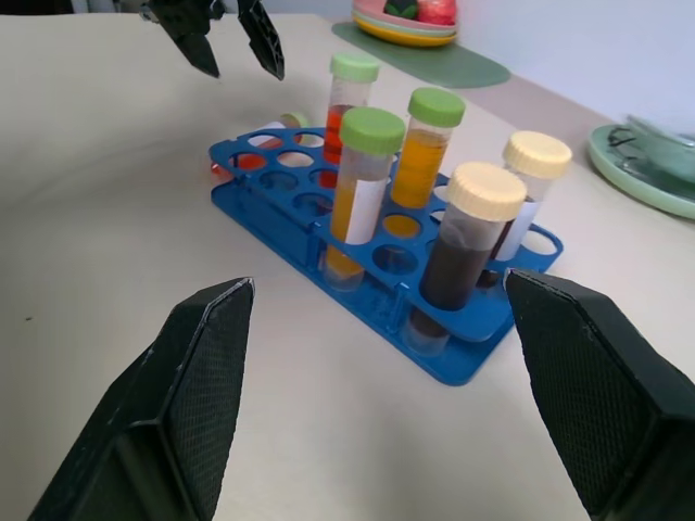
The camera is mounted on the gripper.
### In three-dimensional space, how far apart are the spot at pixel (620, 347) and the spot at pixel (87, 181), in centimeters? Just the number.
38.2

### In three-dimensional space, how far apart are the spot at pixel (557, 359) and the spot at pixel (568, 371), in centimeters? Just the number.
0.4

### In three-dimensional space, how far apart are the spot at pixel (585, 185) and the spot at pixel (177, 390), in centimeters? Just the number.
51.5

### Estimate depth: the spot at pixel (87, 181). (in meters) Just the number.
0.344

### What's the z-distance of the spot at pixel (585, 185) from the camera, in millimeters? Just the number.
474

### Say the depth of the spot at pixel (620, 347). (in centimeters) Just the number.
6.6

